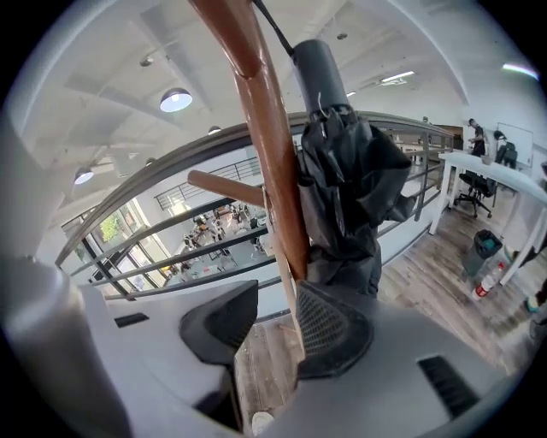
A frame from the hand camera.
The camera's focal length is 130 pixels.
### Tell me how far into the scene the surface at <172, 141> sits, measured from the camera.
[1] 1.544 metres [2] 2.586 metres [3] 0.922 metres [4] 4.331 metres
4

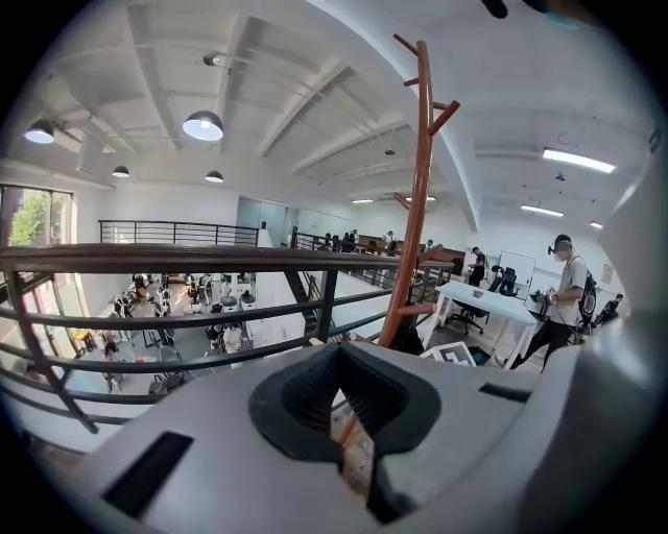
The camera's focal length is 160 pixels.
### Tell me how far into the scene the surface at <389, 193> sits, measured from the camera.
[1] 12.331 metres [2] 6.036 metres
2

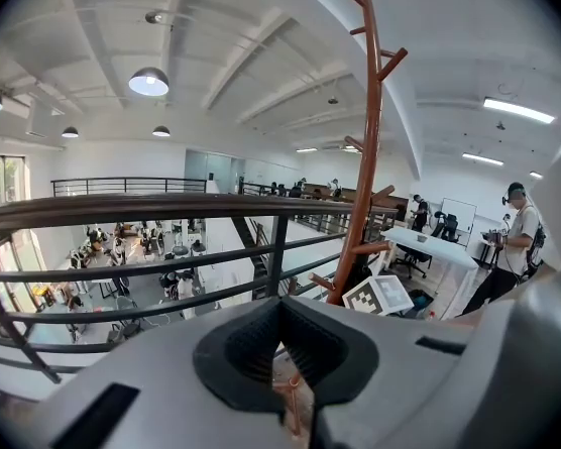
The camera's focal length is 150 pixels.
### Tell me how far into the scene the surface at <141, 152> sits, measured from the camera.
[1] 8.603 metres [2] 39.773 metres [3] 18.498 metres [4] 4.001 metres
4

